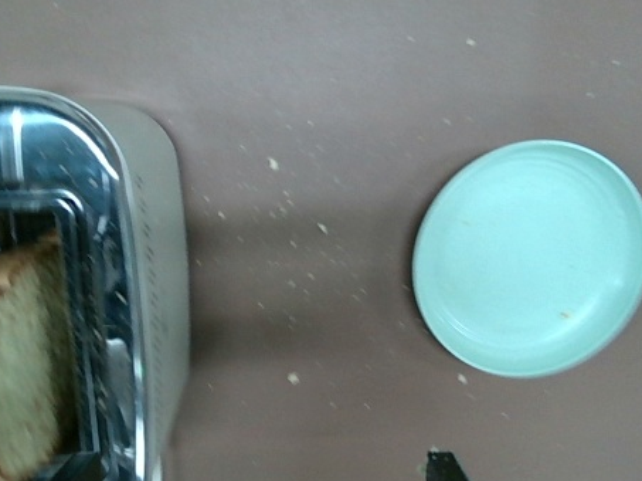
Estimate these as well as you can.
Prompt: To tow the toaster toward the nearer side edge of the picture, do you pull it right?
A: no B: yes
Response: A

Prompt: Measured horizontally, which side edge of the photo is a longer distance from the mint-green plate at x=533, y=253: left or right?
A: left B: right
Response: A

